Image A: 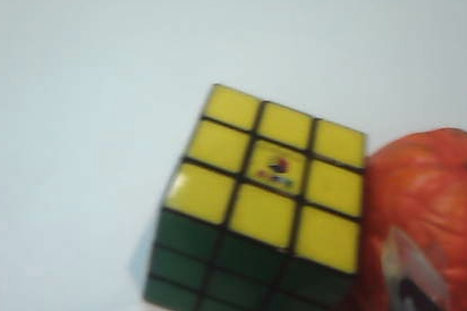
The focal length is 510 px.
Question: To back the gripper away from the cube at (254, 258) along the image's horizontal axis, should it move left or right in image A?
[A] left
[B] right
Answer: A

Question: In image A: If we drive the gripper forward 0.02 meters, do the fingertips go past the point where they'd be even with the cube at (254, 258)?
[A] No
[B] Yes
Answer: A

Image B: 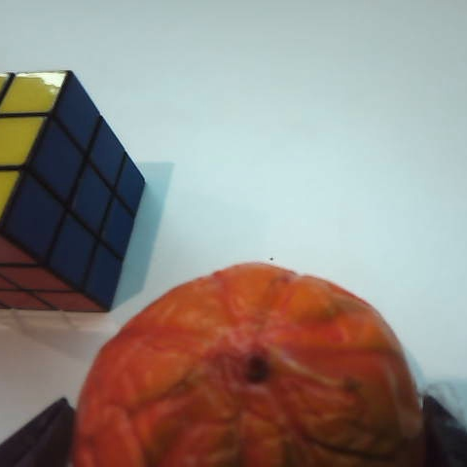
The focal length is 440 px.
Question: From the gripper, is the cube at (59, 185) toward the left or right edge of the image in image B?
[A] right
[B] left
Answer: B

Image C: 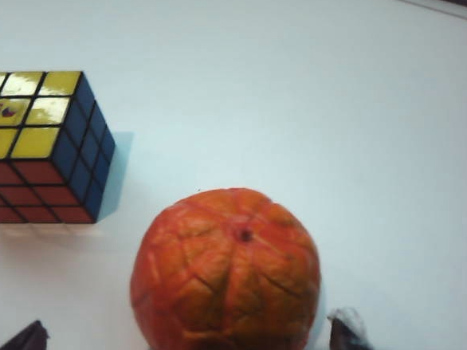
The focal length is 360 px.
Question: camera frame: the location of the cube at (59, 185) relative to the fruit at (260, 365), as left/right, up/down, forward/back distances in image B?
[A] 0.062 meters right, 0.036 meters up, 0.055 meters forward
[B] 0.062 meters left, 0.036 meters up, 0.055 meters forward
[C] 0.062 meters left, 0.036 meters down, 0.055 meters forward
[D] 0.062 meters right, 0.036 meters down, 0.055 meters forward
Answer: B

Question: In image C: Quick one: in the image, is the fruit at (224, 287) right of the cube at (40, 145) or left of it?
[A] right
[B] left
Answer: A

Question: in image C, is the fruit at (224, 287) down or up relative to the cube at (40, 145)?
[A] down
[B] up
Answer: A

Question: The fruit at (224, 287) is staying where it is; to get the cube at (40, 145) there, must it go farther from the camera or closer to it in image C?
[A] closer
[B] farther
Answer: A

